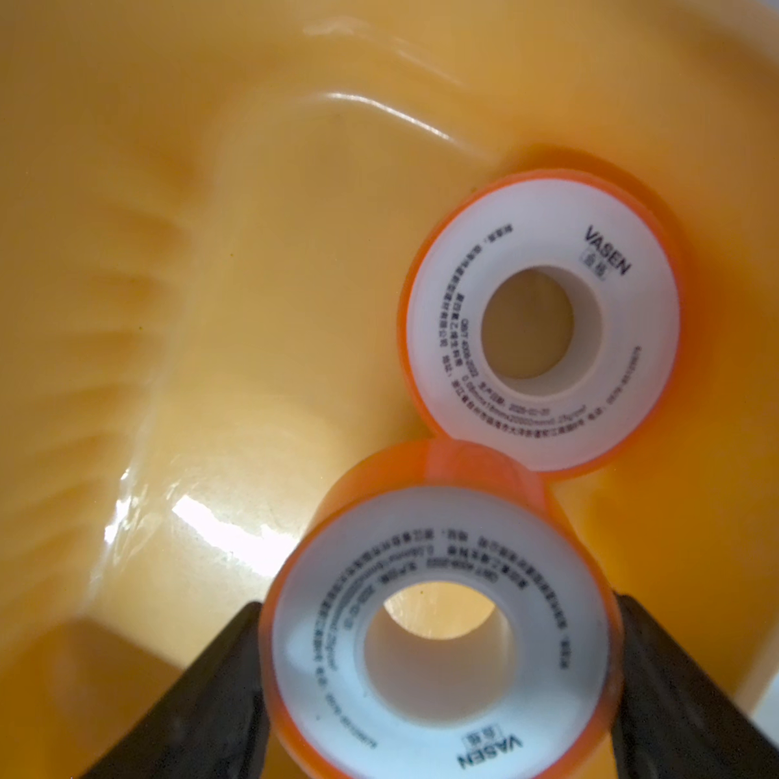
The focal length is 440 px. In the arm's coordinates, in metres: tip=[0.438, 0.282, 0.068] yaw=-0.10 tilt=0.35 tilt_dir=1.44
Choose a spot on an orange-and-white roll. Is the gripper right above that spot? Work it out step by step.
Orange-and-white roll: at (374, 728)
Where the gripper would land: (437, 521)
Error right in the image ≈ -0.011 m
Error up in the image ≈ -0.003 m
Image right, in the arm's axes = (cos(yaw), sin(yaw)) = (cos(-0.10), sin(-0.10)) = (0.995, -0.100)
Image up, in the arm's axes = (-sin(yaw), cos(yaw)) = (0.100, 0.995)
Move = error right × image right + error up × image up = -0.011 × (0.995, -0.100) + (-0.003) × (0.100, 0.995) = (-0.011, -0.002) m
New position = tip + move = (0.438, 0.282) + (-0.011, -0.002) = (0.427, 0.280) m
Length of the move = √((-0.011)² + (-0.002)²) = 0.011 m
Lined up (within 0.02 m)? 0.011 < 0.02, so yes
